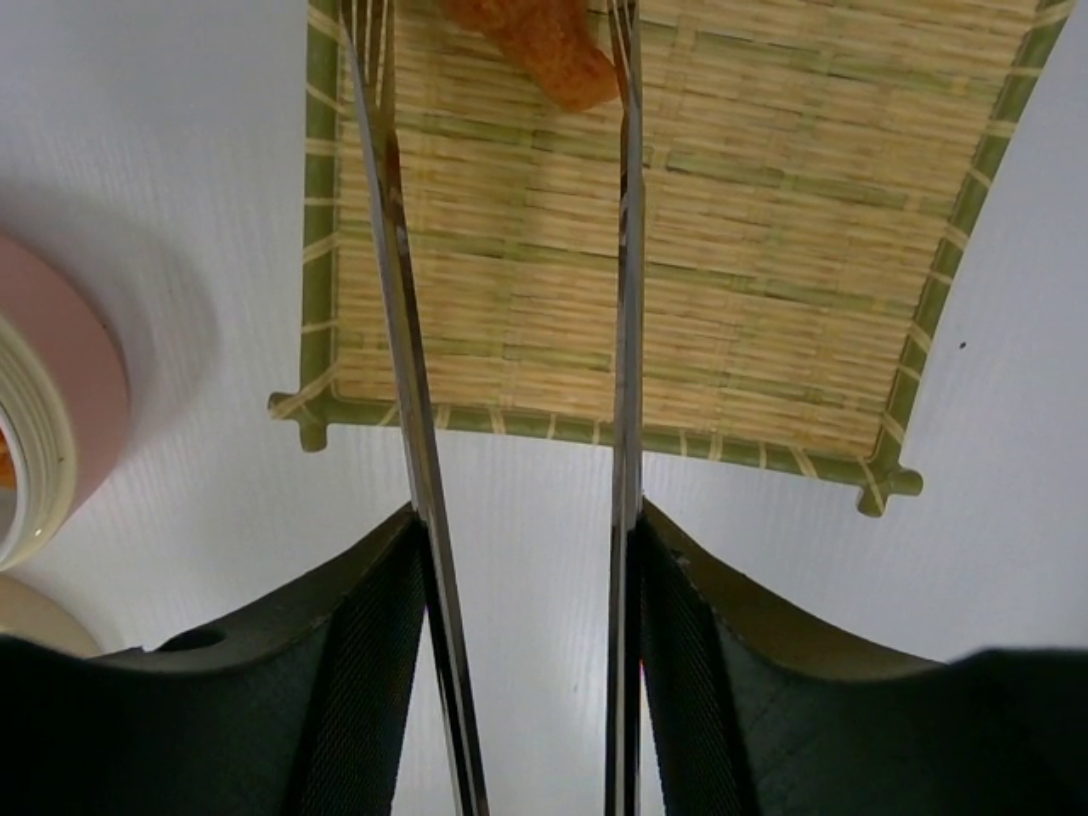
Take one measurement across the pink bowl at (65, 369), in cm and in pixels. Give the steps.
Actual size ≈ 7.6 cm
Opposite edges: (64, 281), (64, 517)
Size in pixels = 517 − 281 = 236 px
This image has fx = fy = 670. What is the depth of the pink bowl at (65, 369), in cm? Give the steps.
Depth = focal length × actual size / size in pixels = 670 × 7.6 / 236 = 21.6 cm
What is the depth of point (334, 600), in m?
0.09
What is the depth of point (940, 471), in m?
0.27
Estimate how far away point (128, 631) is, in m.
0.28
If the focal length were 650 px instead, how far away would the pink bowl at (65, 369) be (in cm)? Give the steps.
Depth = focal length × actual size / size in pixels = 650 × 7.6 / 236 = 20.9 cm
